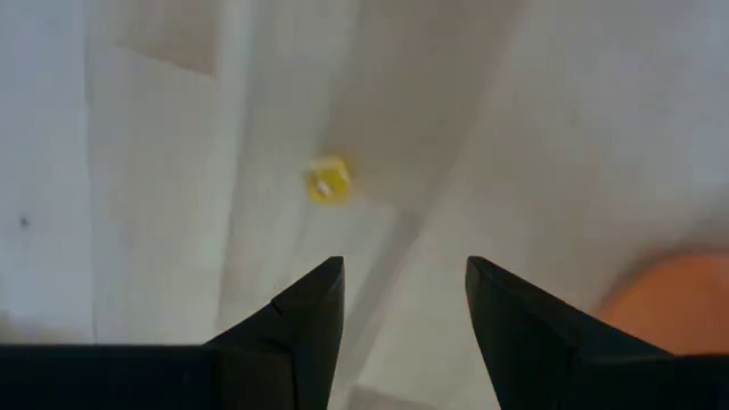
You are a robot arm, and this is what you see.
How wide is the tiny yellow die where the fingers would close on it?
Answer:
about 1.9 cm
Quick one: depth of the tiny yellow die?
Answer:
about 15.1 cm
